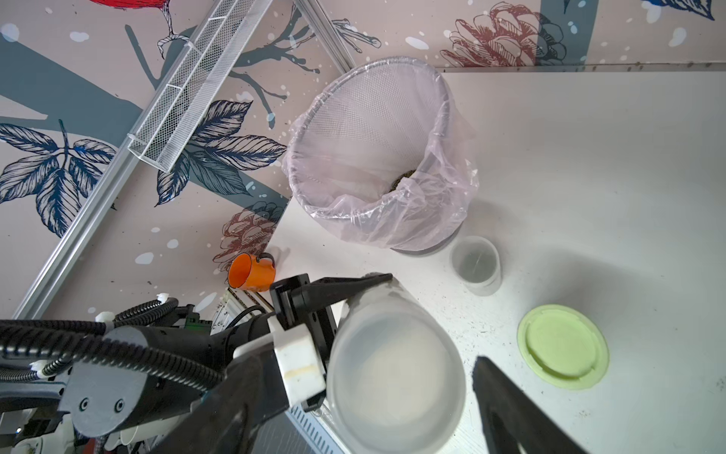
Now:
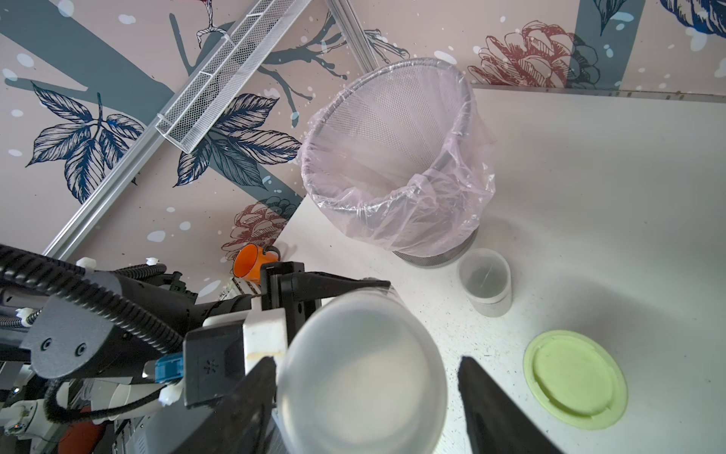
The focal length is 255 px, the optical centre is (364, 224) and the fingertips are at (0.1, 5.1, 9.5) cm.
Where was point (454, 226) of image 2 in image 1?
[443, 219]
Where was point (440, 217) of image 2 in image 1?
[429, 212]
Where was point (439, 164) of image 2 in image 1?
[425, 165]
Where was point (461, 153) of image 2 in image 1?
[445, 153]
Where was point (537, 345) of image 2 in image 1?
[529, 321]
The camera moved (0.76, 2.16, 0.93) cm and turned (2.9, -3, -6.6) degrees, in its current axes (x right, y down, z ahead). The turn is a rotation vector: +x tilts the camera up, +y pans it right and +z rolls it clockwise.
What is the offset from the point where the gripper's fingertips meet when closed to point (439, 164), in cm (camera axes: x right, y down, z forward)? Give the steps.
In image 1: (425, 165)
Lens distortion: small
With the camera's turn undone = (425, 165) rotated by (-2.9, 3, 6.6) degrees = (444, 186)
Shift in y = 186 - 164 = 22 px
Pixels from centre = 186 - 224 = -38 px
Depth = (focal length · move down - pixels from centre · move ahead) / shift = (255 · 2.16 - (-38) · 0.93) / 22 = (550.8 - (-35.34)) / 22 = 586.14 / 22 = 26.6 cm
Right of the camera ≈ 7.9 cm
Down from the camera ≈ -5.9 cm
From the fingertips = (right, down, depth) - fingertips = (7.9, -5.9, 26.6) - (0.1, 5.1, 9.5) = (7.8, -11.0, 17.1) cm
Between the fingers? no
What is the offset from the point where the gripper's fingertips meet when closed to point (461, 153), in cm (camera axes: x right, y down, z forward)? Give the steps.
In image 1: (445, 153)
Lens distortion: small
With the camera's turn undone = (445, 153) rotated by (-2.9, 3, 6.6) degrees = (466, 176)
Shift in y = 176 - 153 = 23 px
Pixels from centre = 176 - 224 = -48 px
Depth = (focal length · move down - pixels from centre · move ahead) / shift = (255 · 2.16 - (-48) · 0.93) / 23 = (550.8 - (-44.64)) / 23 = 595.44 / 23 = 25.9 cm
Right of the camera ≈ 9.9 cm
Down from the camera ≈ -6.7 cm
From the fingertips = (right, down, depth) - fingertips = (9.9, -6.7, 25.9) - (0.1, 5.1, 9.5) = (9.8, -11.8, 16.4) cm
Between the fingers? no
